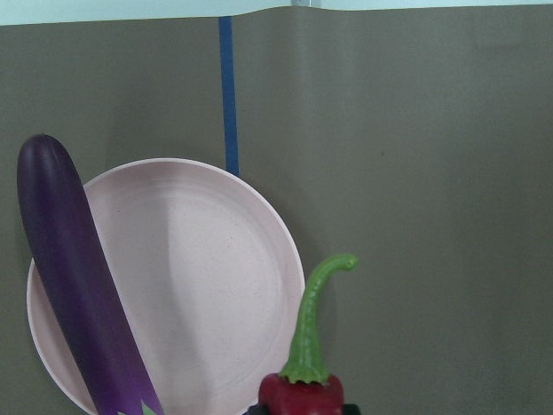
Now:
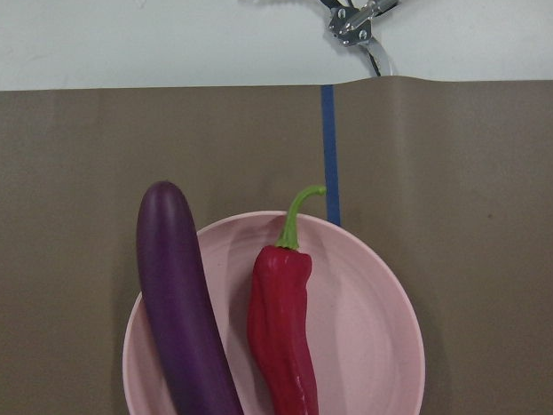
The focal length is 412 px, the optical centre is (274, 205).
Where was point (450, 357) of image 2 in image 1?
[338, 287]
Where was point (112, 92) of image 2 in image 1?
out of view
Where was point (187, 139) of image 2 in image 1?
[79, 80]
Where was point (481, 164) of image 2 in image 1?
[379, 101]
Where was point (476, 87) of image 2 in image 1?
[379, 17]
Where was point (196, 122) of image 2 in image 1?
[87, 61]
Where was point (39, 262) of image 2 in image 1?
out of view
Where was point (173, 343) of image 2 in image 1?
[63, 291]
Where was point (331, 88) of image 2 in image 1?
[229, 20]
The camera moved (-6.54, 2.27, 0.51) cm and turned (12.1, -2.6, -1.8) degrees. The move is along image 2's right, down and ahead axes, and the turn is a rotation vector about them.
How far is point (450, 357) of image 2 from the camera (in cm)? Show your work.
Match in image 1: (338, 287)
Lens distortion: small
Corrected for the turn = (338, 287) rotated by (-12.1, 2.6, 1.8) degrees = (358, 387)
Disparity in x = 358 − 450 = -92 px
Pixels from centre = 358 − 274 = 84 px
Depth = (focal length × move right − pixels from centre × move ahead) / disparity = (412 × (-6.54) − 84 × 0.51) / (-92) = (-2694.48 − 42.84) / (-92) = -2737.32 / (-92) = 29.8 cm
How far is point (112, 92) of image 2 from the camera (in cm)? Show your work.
Match in image 1: out of view, so can't triangulate
Estimated depth ≈ 35.4 cm
